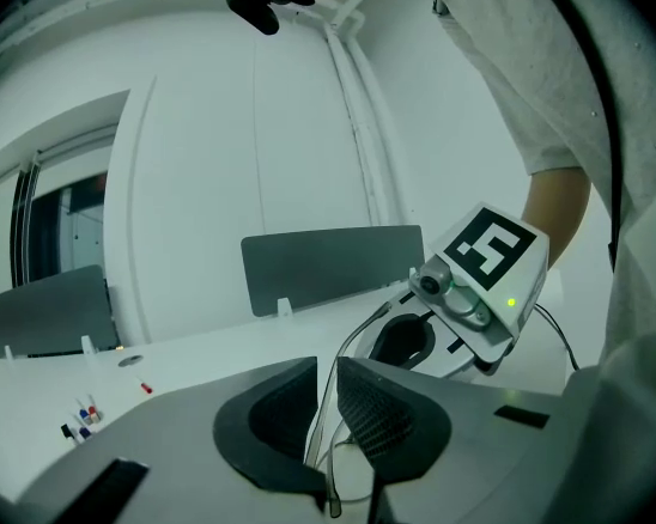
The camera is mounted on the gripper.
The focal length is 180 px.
**Work out how far point (277, 193) is from the camera's viewpoint. Give it in mm. Digits only.**
669

**Work out how far point (389, 358) is from the camera's viewpoint. Give it in mm. Digits only.**
156

**Work out how far point (441, 165) is from the camera's viewpoint. Give it in mm. Digits only.**
824

**Work out how far point (453, 255) is from the camera's viewpoint. Give it in mm. Digits only.**
132

**Work out how far point (187, 349) is from the camera's viewpoint. Give it in mm. Digits only.**
343

**Work out how far point (200, 177) is from the camera's viewpoint. Give it in mm. Digits only.**
535

**Distance of point (441, 165) relative to point (277, 193)? Give it in mm. Digits only.**
855

